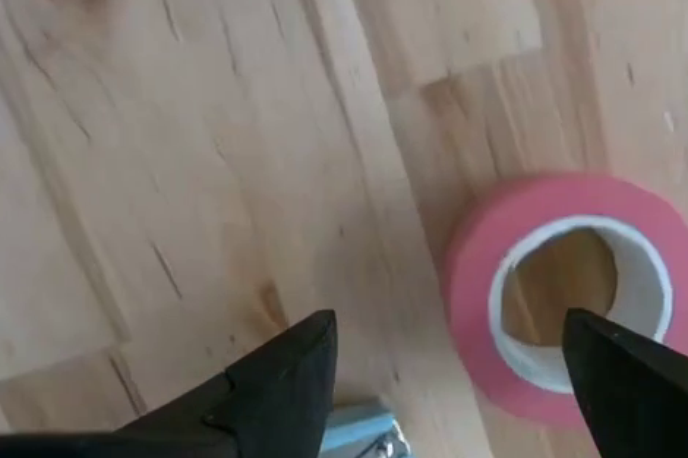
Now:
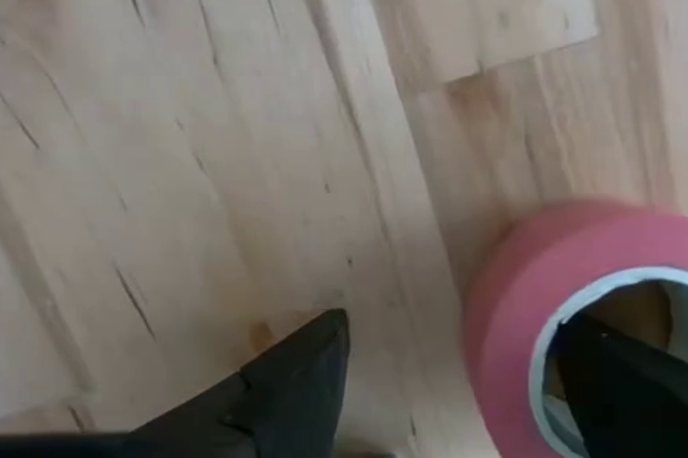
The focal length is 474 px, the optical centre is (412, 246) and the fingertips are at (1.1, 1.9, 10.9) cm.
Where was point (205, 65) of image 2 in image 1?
[226, 73]
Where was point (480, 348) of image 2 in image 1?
[444, 292]
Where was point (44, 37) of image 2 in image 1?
[98, 50]
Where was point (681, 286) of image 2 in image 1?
[608, 230]
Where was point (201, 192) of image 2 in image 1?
[220, 176]
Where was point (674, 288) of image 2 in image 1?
[604, 235]
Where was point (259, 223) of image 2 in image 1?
[268, 202]
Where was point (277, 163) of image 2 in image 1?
[283, 153]
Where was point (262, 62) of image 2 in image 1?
[273, 70]
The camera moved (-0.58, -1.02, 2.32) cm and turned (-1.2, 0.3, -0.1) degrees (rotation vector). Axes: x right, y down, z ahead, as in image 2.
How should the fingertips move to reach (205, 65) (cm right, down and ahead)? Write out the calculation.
Match in image 1: (226, 73)
Lens distortion: small
Corrected for the turn = (226, 73) rotated by (1.2, -0.3, 0.1) degrees = (222, 61)
Disparity in x = 222 - 205 = 17 px
Pixels from centre = 222 - 412 = -190 px
Depth = (focal length * move right - pixels from centre * move ahead) / disparity = (474 * (-0.58) - (-190) * 2.32) / 17 = (-274.92 - (-440.8)) / 17 = 165.88 / 17 = 9.8 cm
Right of the camera = (x - centre x) * depth / focal length = (205 - 412) * 9.8 / 474 = -4.3 cm
Down from the camera = (y - centre y) * depth / focal length = (65 - 246) * 9.8 / 474 = -3.7 cm
From the fingertips = (right, down, depth) - fingertips = (-4.3, -3.7, 9.8) - (1.1, 1.9, 10.9) = (-5.4, -5.6, -1.1) cm
Between the fingers? no
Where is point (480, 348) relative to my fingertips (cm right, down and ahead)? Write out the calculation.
Match in image 1: (444, 292)
Lens distortion: small
Corrected for the turn = (444, 292) rotated by (1.2, -0.3, 0.1) degrees = (441, 282)
Disparity in y = 282 - 348 = -66 px
Pixels from centre = 282 - 246 = 36 px
Depth = (focal length * move down - pixels from centre * move ahead) / disparity = (474 * (-1.02) - 36 * 2.32) / (-66) = (-483.48 - 83.52) / (-66) = -567 / (-66) = 8.6 cm
Right of the camera = (x - centre x) * depth / focal length = (480 - 412) * 8.6 / 474 = 1.2 cm
Down from the camera = (y - centre y) * depth / focal length = (348 - 246) * 8.6 / 474 = 1.9 cm
From the fingertips = (right, down, depth) - fingertips = (1.2, 1.9, 8.6) - (1.1, 1.9, 10.9) = (0.1, 0.0, -2.3) cm
Between the fingers? yes
